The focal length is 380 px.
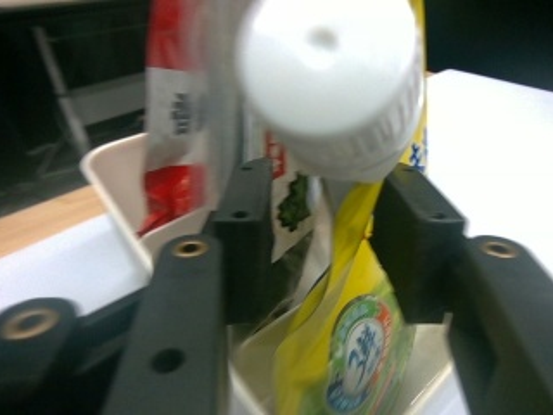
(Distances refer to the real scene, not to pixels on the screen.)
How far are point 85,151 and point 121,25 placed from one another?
1.698ft

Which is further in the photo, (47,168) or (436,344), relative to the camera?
(47,168)

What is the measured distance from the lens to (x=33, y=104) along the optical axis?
4.902 ft

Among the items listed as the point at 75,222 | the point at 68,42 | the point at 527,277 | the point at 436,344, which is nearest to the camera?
the point at 527,277

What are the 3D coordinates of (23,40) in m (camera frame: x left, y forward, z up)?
(0.870, 1.345, 0.576)

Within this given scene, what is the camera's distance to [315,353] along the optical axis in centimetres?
10.8

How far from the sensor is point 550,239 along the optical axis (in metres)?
0.289

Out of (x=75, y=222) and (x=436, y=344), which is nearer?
(x=436, y=344)

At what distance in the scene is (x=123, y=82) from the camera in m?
1.565

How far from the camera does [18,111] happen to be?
1.494 m

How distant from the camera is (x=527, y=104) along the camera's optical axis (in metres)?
0.516

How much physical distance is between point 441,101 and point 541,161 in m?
0.189

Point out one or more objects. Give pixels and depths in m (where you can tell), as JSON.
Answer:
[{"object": "tray", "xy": [109, 173], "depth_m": 0.254}, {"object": "red-and-white packet", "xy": [170, 113], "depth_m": 0.224}, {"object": "cap", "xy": [327, 78]}, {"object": "pouch", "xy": [349, 331]}]

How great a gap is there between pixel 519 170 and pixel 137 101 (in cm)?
157.0

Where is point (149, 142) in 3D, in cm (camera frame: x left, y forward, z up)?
(7.2, 21.9, 3.7)

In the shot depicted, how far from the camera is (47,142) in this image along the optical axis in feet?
5.333

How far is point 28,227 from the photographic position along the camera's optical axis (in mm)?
372

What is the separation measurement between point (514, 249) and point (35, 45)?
165.1cm
